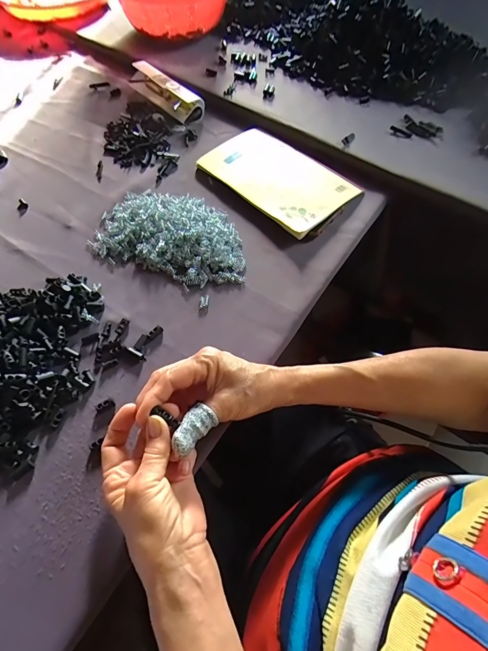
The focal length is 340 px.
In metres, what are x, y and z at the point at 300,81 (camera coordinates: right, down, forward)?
(0.102, -0.443, 0.612)

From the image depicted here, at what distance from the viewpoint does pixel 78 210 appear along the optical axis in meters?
0.472

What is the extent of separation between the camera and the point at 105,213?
1.526ft

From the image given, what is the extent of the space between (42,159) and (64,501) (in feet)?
1.623

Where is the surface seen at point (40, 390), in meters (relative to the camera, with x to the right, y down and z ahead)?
(-0.202, 0.064, 0.335)

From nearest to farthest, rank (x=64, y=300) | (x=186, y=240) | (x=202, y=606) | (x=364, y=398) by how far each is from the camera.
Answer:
1. (x=202, y=606)
2. (x=364, y=398)
3. (x=64, y=300)
4. (x=186, y=240)

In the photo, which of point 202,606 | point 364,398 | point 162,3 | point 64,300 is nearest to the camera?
point 202,606

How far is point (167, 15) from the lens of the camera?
0.610 m

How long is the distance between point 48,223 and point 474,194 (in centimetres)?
60.1

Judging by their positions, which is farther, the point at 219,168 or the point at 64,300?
the point at 219,168

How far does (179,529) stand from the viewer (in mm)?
240

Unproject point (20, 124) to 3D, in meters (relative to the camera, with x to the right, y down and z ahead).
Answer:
(-0.378, -0.340, 0.571)

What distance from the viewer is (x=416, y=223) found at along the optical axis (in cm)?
51.1

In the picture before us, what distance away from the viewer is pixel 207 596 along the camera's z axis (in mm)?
234

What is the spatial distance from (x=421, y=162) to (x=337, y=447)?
0.453m

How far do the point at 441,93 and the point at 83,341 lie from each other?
706 mm

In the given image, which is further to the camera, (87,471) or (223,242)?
(223,242)

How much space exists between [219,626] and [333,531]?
0.355ft

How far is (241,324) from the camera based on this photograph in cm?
38.8

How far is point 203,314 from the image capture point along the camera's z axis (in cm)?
39.3

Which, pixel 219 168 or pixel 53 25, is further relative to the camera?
pixel 53 25

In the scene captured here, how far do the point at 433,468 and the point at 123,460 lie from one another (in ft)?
1.005

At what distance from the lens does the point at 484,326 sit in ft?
1.988
